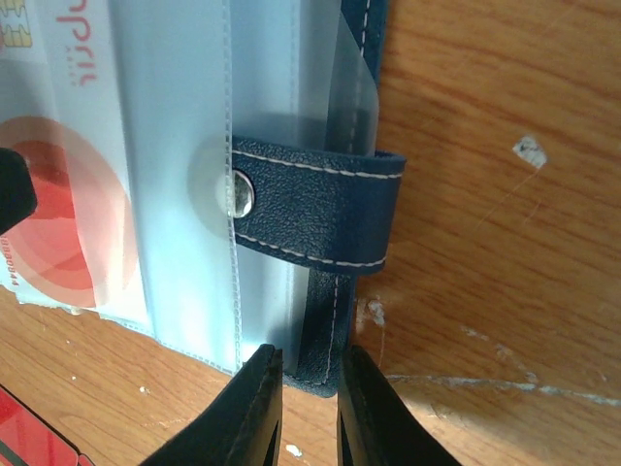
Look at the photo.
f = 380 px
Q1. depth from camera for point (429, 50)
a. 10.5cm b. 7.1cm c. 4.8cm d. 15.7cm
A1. b. 7.1cm

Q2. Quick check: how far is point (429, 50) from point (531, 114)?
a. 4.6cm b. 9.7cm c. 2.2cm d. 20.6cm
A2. c. 2.2cm

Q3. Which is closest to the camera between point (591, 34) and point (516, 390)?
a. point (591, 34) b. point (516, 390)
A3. a. point (591, 34)

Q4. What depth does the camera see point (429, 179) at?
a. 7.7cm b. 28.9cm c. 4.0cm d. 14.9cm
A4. a. 7.7cm

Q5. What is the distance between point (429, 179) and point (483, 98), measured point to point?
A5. 1.8cm

